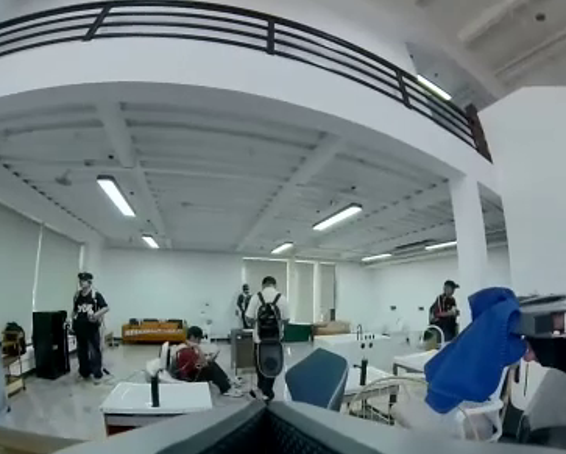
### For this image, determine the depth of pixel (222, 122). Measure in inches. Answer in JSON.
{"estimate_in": 81.4}

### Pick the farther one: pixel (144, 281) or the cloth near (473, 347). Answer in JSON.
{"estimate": "pixel (144, 281)"}

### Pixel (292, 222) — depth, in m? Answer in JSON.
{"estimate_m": 4.649}

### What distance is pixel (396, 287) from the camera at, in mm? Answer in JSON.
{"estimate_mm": 5195}

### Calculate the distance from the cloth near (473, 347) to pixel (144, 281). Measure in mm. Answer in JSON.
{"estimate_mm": 5503}

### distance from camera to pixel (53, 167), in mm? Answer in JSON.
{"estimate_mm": 2215}

